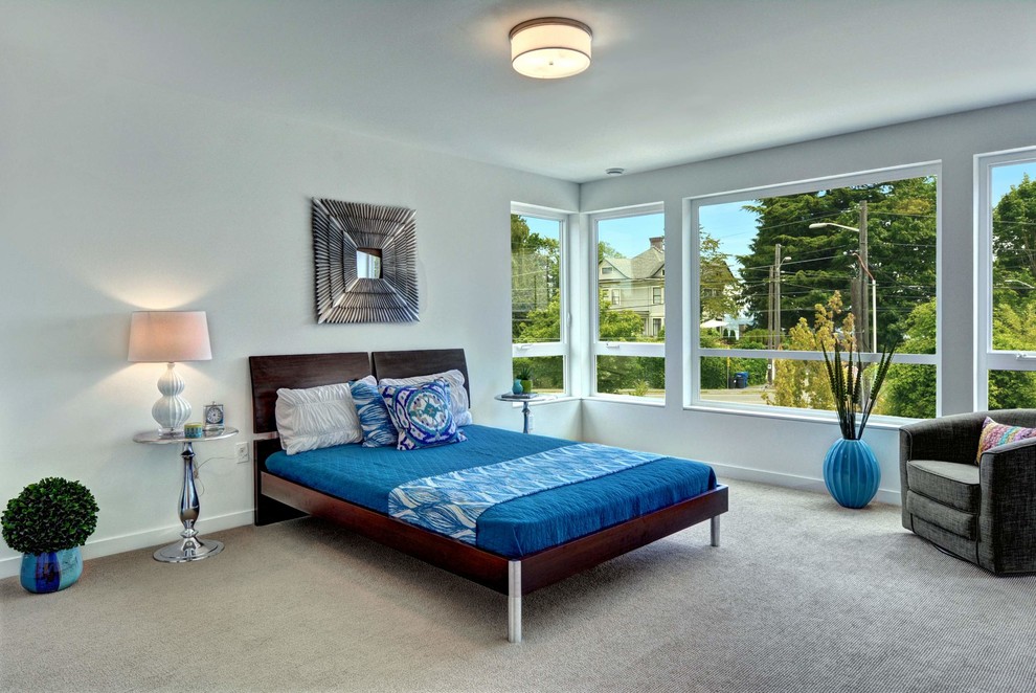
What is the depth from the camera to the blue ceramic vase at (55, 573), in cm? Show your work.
Opposite edges: (19, 576), (82, 567)
Actual size across the view ≈ 29.7 cm
Size in pixels = √((82 - 19)² + (576 - 567)²) = 64 px
Focal length ≈ 670 px
Distance = focal length × actual size / size in pixels = 670 × 29.7 / 64 = 310.9 cm
